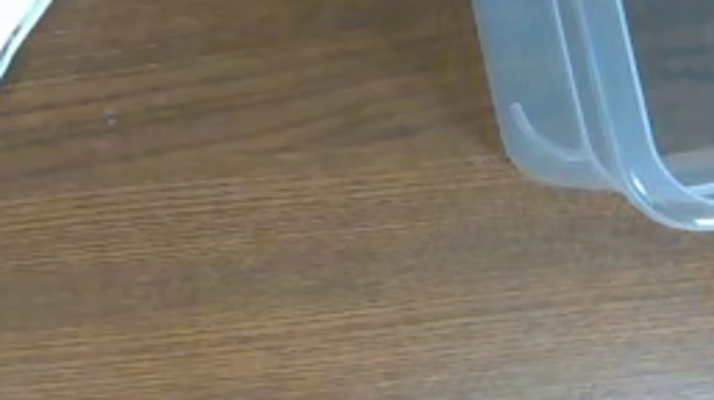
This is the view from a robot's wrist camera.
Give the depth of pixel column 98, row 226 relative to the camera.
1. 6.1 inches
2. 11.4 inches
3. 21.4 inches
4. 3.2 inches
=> 2
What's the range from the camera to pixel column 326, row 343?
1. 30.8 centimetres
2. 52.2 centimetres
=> 1
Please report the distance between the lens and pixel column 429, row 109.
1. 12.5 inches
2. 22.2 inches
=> 1
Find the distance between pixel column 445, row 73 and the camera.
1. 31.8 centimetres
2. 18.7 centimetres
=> 1
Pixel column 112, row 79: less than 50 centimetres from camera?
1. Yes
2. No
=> 1
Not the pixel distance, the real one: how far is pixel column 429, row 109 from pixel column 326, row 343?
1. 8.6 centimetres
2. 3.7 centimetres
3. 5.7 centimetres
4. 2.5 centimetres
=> 1
